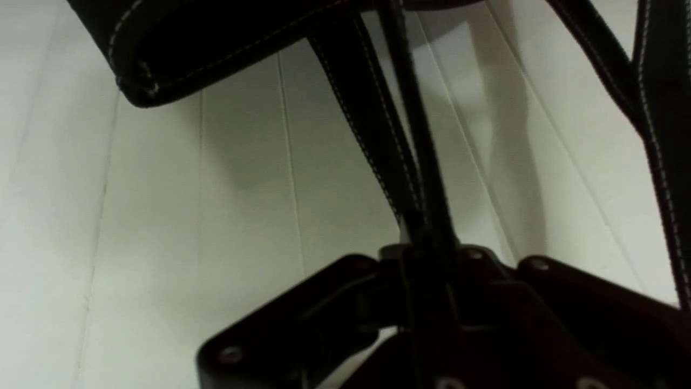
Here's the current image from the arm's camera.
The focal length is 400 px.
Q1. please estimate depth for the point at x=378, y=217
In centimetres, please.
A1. 32.8 cm

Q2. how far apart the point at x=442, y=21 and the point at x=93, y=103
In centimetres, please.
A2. 38.2 cm

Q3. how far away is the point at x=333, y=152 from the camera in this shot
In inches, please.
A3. 14.3 in

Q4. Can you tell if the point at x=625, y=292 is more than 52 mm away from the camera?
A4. yes

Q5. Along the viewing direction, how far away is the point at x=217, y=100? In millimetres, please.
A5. 398 mm

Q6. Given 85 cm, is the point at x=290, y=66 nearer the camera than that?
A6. yes

